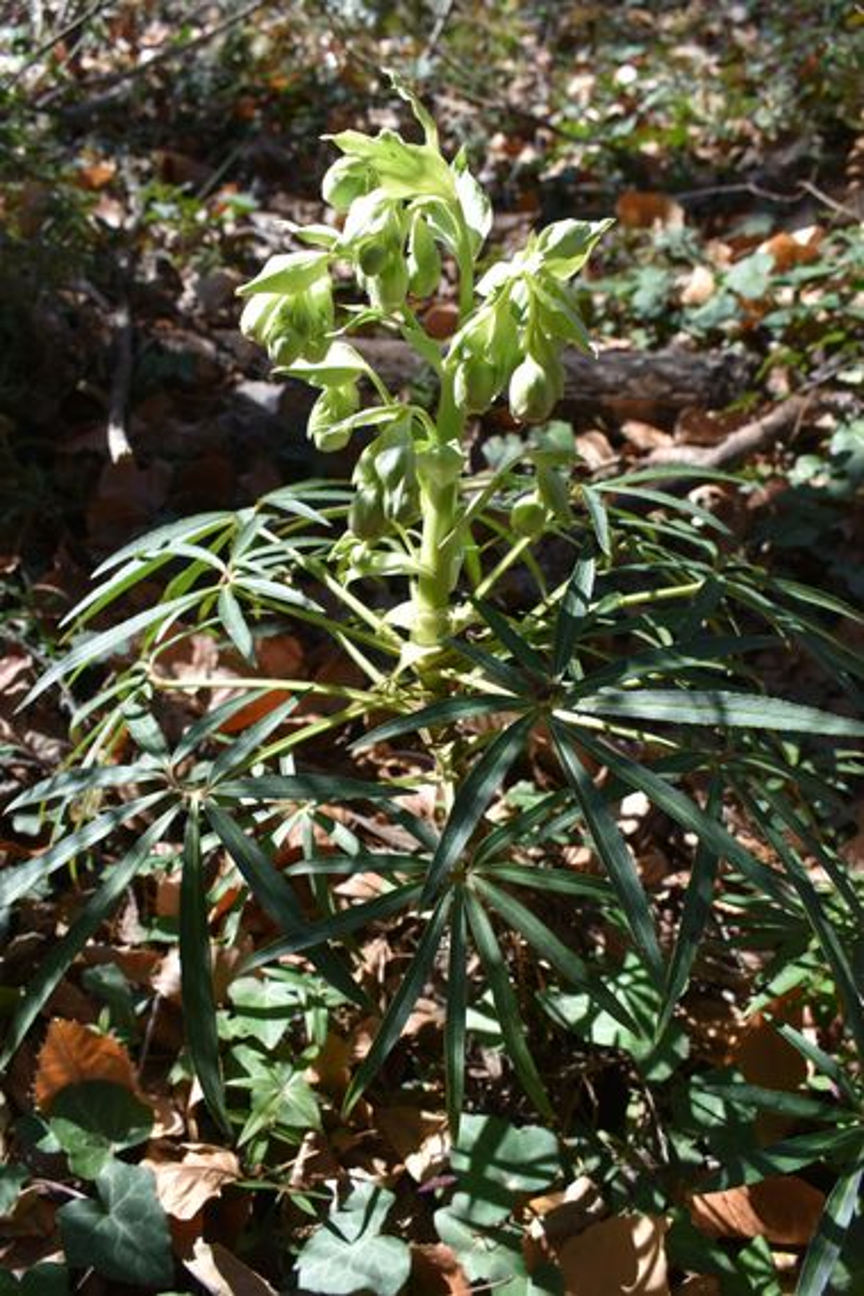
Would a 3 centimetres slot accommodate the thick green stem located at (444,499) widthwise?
yes
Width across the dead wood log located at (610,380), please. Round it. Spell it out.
four centimetres
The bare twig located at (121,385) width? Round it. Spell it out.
one centimetre
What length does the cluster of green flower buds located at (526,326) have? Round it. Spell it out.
ten centimetres
